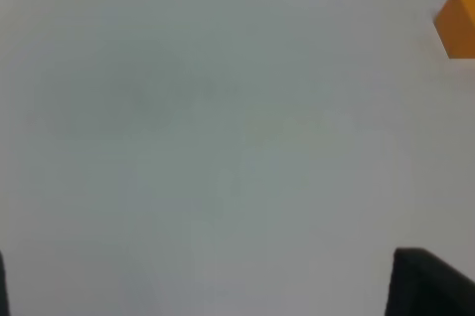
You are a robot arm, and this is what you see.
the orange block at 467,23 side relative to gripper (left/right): right
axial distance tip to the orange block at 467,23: 12.9 inches
